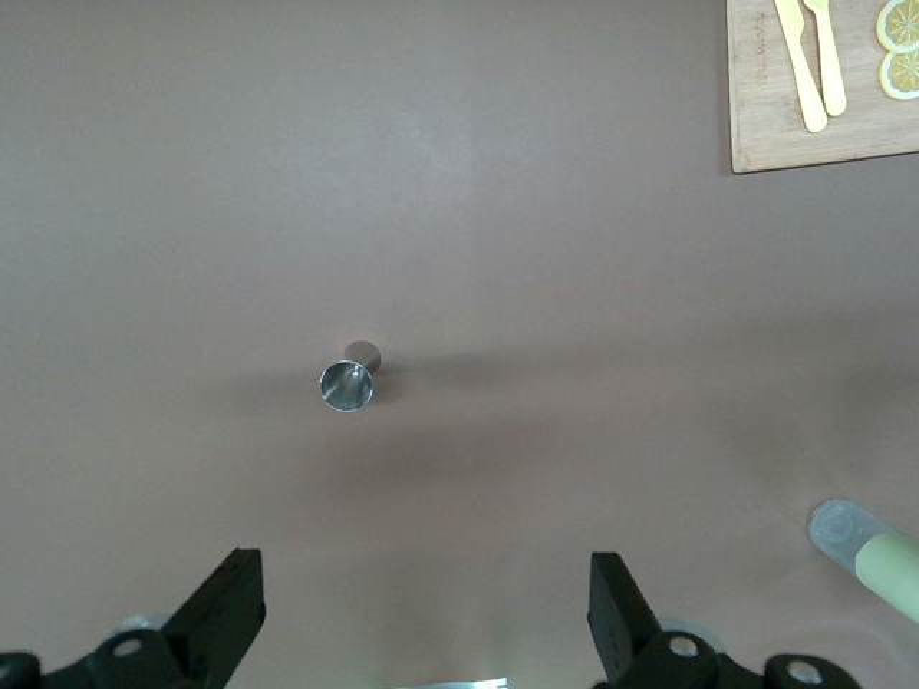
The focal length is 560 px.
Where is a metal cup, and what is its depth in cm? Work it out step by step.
Pixel: (346, 383)
Endpoints: (337, 362), (372, 394)
Size in the image = sqrt((372 - 337)^2 + (394 - 362)^2) = 47 px
Actual size: about 4.4 cm
Depth = focal length * actual size / size in the image = 560 * 4.4 / 47 = 52.4 cm
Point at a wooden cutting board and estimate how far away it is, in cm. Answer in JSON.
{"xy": [879, 125], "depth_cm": 58.2}
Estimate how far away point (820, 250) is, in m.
0.624
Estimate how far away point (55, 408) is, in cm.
60.0
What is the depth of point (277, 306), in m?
0.595
